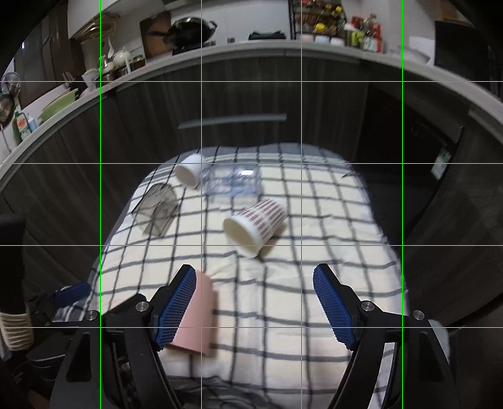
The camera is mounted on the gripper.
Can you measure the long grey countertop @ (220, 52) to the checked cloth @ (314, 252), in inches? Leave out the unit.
35.5
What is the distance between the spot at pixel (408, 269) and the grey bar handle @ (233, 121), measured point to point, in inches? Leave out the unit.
40.4
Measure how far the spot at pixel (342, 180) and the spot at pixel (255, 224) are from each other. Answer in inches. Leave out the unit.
10.7
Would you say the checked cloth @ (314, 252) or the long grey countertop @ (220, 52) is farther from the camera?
long grey countertop
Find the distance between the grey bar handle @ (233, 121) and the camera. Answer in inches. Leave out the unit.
36.3
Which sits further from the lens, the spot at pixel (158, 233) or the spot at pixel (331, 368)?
spot at pixel (158, 233)
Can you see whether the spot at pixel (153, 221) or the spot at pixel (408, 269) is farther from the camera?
spot at pixel (408, 269)
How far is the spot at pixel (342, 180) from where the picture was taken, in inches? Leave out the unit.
16.7
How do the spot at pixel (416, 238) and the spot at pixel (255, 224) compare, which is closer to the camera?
spot at pixel (255, 224)
